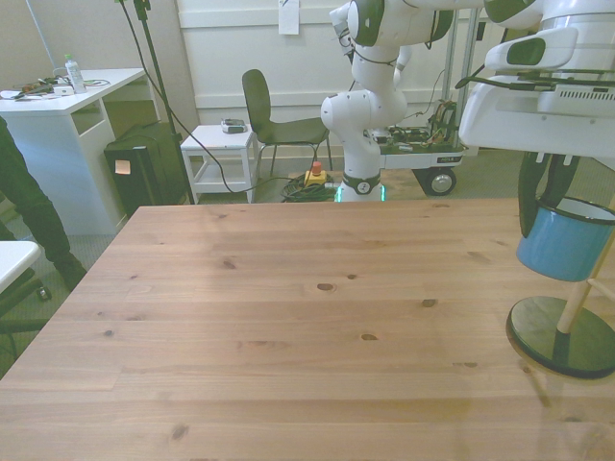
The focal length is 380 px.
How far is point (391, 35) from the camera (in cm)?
75.5
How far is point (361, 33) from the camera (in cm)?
74.9
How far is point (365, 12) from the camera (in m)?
0.722
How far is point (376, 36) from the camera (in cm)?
75.5
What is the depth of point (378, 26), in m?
0.735
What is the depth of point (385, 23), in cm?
73.6
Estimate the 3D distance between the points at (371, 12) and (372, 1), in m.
0.019
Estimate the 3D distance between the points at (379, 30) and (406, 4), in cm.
6.7
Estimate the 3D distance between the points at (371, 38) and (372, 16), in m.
0.043
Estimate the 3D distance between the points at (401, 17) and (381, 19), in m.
0.038
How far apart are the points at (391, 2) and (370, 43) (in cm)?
8.4
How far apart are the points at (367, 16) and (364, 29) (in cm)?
2.2
